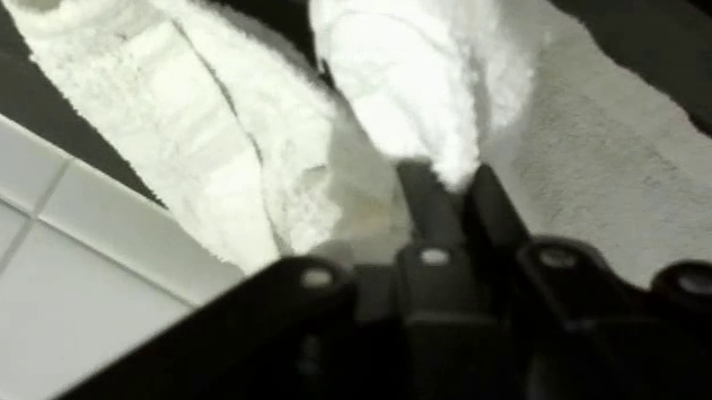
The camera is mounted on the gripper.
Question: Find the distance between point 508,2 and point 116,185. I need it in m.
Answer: 0.250 meters

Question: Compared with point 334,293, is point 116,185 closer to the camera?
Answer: no

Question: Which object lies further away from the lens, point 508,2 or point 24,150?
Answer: point 24,150

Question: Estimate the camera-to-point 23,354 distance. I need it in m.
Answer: 0.325 meters

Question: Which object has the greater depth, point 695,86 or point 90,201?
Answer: point 90,201

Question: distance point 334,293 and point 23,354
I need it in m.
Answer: 0.250 meters

